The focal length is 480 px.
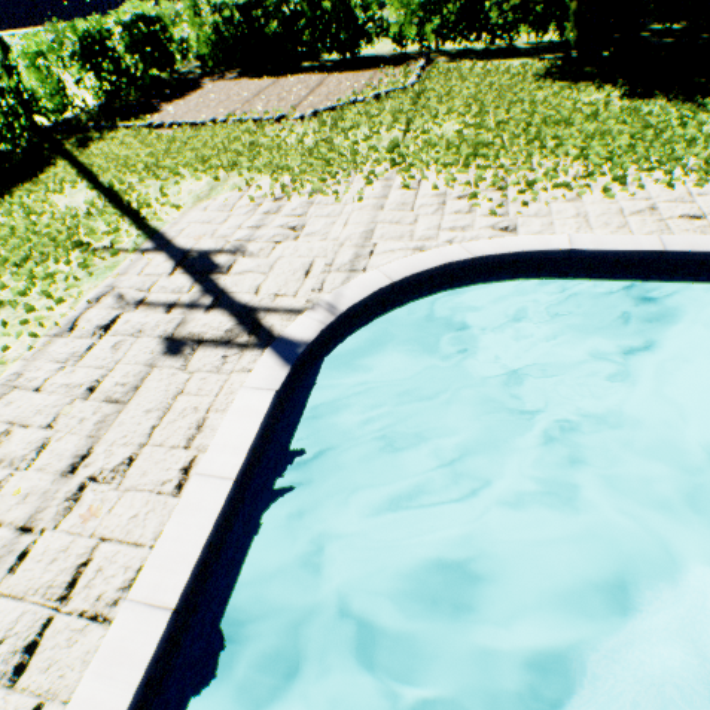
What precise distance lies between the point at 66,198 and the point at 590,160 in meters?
7.88

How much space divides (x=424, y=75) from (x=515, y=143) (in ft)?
17.6

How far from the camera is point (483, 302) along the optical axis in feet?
17.9

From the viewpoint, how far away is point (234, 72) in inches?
574

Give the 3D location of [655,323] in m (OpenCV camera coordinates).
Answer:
(3.27, -0.33, 5.32)

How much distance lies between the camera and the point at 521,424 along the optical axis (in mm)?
6746

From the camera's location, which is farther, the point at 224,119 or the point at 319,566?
the point at 224,119

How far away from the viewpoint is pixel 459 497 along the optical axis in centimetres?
621

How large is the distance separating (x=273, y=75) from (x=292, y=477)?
42.6ft

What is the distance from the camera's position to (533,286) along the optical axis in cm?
532

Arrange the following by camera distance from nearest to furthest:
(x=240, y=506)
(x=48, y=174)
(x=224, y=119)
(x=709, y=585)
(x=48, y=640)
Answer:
(x=48, y=640) < (x=240, y=506) < (x=709, y=585) < (x=48, y=174) < (x=224, y=119)

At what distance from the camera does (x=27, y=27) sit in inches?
1485

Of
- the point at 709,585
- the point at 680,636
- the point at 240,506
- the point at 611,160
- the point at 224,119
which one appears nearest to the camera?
the point at 240,506

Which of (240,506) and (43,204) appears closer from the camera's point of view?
(240,506)

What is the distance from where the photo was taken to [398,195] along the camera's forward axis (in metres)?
6.43

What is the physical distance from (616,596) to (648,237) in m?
3.74

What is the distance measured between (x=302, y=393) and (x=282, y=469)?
0.72 metres

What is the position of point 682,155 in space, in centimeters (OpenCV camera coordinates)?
(422, -256, 639)

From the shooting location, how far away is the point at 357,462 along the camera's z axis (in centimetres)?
596

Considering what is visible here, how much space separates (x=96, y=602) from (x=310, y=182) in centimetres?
596

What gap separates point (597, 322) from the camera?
17.9 feet

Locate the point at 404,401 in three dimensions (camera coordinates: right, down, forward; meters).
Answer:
(0.61, 0.59, 6.02)

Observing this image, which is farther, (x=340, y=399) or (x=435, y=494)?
(x=435, y=494)
